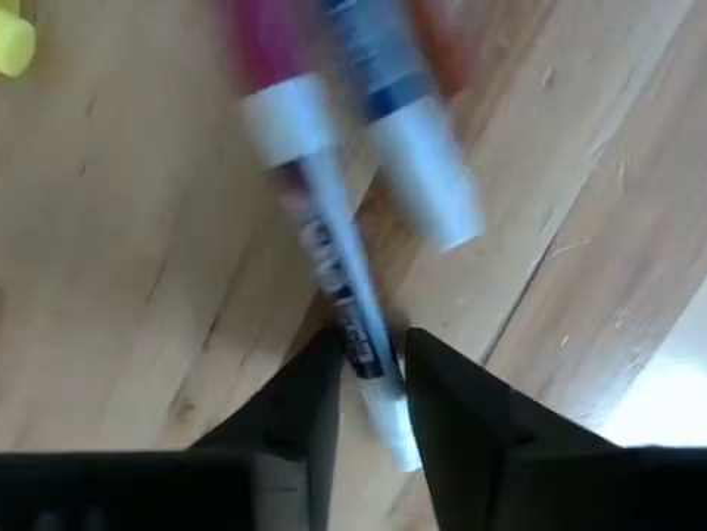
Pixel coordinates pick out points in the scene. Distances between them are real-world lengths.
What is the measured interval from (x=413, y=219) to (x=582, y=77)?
3.7cm

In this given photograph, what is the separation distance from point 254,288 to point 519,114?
0.06 metres

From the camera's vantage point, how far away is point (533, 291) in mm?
96

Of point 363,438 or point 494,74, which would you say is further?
point 363,438

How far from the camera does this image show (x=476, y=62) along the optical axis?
77mm

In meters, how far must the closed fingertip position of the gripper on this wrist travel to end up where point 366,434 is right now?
0.02

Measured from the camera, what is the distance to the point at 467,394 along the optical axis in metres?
0.07

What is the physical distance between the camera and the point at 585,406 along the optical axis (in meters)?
0.11

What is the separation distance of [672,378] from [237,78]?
0.367 feet

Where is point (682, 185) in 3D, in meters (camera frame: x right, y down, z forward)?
(0.062, -0.015, 0.093)

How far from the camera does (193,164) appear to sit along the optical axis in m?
0.07

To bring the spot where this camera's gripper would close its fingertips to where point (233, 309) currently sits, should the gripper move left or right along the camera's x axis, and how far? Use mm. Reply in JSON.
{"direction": "left", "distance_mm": 27}

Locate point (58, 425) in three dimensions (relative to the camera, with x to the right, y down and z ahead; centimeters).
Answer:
(-5.7, 3.1, 8.8)

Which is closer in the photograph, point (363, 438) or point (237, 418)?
point (237, 418)

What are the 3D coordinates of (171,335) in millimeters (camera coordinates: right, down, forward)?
(-33, 13, 85)

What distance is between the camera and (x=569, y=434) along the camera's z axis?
0.06 metres

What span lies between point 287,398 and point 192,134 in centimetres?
4.3

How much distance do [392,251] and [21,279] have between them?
0.06 metres

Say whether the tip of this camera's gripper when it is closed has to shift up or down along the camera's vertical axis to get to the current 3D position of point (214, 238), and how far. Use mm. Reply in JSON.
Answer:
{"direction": "up", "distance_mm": 24}

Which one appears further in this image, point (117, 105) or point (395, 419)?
point (395, 419)

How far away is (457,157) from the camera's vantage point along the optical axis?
0.08 m

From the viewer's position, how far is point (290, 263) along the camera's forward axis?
0.08m

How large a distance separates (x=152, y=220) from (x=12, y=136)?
0.02 meters

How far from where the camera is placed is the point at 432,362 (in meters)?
0.09

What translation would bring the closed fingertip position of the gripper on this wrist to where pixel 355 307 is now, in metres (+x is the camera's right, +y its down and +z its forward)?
(-0.005, -0.011, -0.021)
